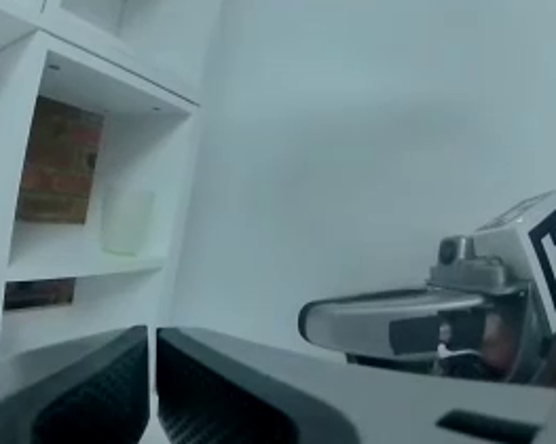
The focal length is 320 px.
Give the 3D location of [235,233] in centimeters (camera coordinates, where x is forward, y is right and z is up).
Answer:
(65.4, -8.3, -2.4)

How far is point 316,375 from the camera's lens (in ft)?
0.25

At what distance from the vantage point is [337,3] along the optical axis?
1.912ft

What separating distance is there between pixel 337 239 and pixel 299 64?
0.34 metres

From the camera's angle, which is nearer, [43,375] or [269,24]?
[43,375]

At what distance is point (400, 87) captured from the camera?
1.819ft

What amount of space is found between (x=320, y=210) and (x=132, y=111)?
374 millimetres

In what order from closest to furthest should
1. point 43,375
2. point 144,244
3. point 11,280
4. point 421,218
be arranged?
1. point 43,375
2. point 11,280
3. point 144,244
4. point 421,218

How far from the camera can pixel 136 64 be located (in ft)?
1.08

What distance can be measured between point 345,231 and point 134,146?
1.299 feet

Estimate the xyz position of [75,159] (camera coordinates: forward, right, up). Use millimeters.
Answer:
(579, -427, 130)

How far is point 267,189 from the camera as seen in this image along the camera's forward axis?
634 millimetres

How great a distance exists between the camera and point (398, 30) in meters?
0.55

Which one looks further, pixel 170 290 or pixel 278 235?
pixel 278 235

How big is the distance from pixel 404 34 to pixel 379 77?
9.3 centimetres

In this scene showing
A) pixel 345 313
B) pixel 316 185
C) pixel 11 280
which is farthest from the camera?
pixel 316 185

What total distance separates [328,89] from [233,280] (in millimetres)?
410

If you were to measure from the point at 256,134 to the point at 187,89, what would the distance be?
22.8 cm

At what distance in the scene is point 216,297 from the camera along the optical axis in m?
0.67

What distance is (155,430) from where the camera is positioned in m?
0.43

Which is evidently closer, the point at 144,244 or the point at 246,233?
the point at 144,244

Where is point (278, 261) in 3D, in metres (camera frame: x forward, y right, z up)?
(0.626, 0.001, -0.073)

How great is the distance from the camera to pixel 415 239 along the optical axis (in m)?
0.55
